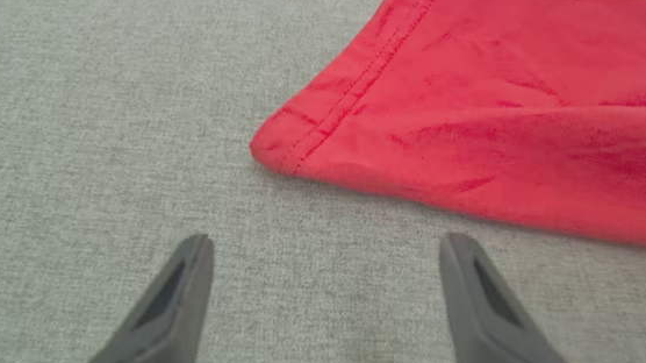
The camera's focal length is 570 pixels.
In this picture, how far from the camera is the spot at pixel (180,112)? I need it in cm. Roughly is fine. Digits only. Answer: 22
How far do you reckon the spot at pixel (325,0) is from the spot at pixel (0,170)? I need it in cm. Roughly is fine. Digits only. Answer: 18
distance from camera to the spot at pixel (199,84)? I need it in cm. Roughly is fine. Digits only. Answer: 23
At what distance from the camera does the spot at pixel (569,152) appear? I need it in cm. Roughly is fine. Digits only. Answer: 19
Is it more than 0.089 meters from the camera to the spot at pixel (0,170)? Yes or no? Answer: yes
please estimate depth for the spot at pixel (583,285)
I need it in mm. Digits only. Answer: 176
